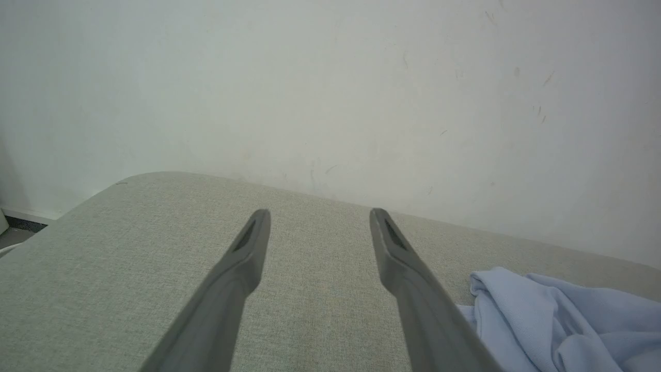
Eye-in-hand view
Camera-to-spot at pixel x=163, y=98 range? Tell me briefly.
Approximately 47.8 cm.
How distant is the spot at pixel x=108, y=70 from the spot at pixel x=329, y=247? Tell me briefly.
51.5 cm or so.
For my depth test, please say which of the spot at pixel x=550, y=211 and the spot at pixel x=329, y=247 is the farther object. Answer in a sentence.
The spot at pixel x=550, y=211 is further.
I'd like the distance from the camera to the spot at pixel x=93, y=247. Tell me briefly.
Looks like 24.4 cm.
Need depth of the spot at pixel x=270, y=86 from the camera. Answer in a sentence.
It's roughly 45.7 cm from the lens.
